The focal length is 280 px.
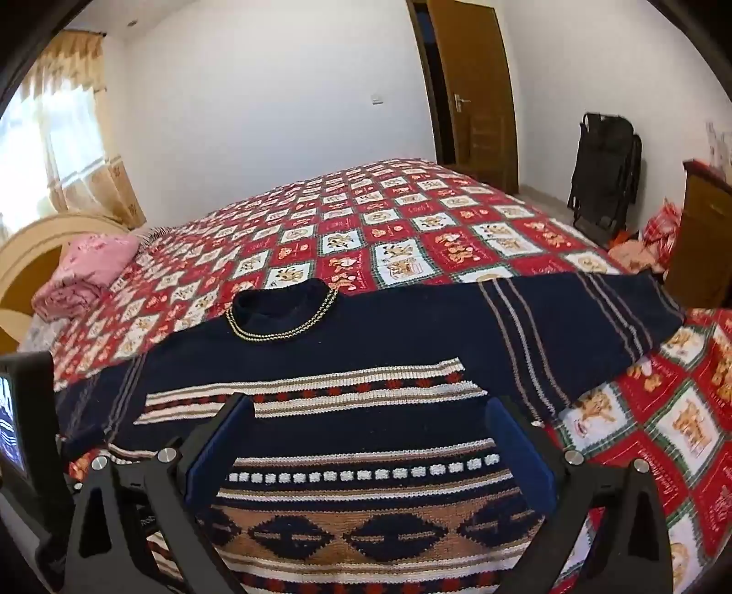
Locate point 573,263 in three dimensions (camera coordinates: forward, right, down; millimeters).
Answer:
(335, 307, -77)

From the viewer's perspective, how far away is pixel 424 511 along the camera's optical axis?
16.2cm

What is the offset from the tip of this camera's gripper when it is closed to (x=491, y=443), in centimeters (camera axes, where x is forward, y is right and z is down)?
(5.8, 9.4, 6.4)

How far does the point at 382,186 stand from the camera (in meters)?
0.778

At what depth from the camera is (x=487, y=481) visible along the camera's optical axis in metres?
0.168

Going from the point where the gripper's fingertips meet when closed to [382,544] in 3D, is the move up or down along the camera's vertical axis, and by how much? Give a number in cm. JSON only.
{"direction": "down", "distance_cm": 12.5}

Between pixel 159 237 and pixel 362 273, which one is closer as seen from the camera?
pixel 362 273

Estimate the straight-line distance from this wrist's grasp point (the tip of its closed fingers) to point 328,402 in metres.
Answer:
0.134

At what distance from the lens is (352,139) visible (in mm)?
1907

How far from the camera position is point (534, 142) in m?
1.873

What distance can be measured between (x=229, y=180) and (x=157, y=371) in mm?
1987

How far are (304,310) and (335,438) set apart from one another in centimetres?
17.6

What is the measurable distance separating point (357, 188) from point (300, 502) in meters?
0.847

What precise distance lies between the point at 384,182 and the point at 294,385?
0.730 m

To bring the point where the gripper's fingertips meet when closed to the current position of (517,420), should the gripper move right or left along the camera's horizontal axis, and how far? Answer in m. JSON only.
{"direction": "right", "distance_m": 0.051}

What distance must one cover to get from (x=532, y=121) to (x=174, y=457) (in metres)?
2.895

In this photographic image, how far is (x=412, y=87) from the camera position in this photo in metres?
1.744

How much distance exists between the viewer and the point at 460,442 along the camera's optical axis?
0.639 ft

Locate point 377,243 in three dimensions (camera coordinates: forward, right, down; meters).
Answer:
(0.493, 0.016, -0.127)

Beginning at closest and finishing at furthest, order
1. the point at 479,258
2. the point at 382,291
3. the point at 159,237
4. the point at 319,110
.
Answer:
the point at 382,291 < the point at 479,258 < the point at 159,237 < the point at 319,110

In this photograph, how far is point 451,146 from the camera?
207.1 cm

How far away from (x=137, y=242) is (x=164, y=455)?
165.3cm

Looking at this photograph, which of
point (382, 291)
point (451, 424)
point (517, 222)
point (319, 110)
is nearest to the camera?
point (451, 424)

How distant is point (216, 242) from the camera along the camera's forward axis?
2.520ft

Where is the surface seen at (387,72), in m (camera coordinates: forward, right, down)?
(1.635, 0.151, -1.946)

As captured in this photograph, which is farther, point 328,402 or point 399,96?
point 399,96

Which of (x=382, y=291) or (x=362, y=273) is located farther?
(x=362, y=273)
